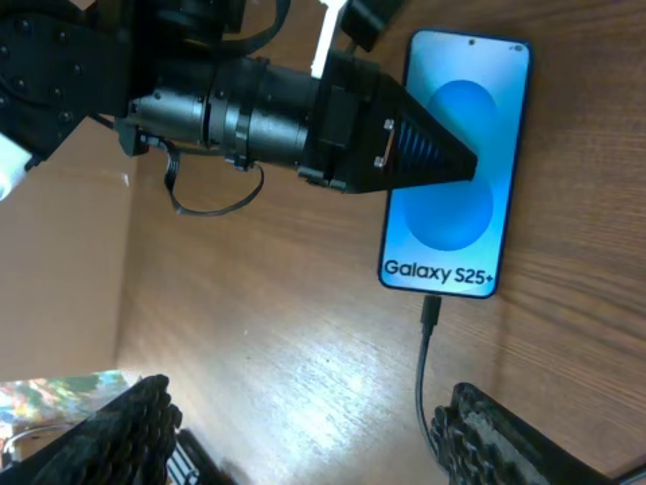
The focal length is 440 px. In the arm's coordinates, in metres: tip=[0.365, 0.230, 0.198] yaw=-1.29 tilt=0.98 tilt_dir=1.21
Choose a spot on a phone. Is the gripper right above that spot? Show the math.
Phone: at (466, 69)
Spot straight below the gripper: (614, 333)
Offset right in the image ≈ -0.063 m
Offset up in the image ≈ 0.158 m
Image right, in the arm's axes = (cos(yaw), sin(yaw)) = (cos(-1.29), sin(-1.29)) = (0.277, -0.961)
Image up, in the arm's axes = (-sin(yaw), cos(yaw)) = (0.961, 0.277)
Move = offset right * image right + offset up * image up = -0.063 * (0.277, -0.961) + 0.158 * (0.961, 0.277) = (0.134, 0.104) m
New position = tip + move = (0.365, 0.230) + (0.134, 0.104) = (0.499, 0.334) m
Length of the move = sqrt(0.134^2 + 0.104^2) = 0.170 m
Lined up (within 0.02 m)? 0.170 >= 0.02, so no
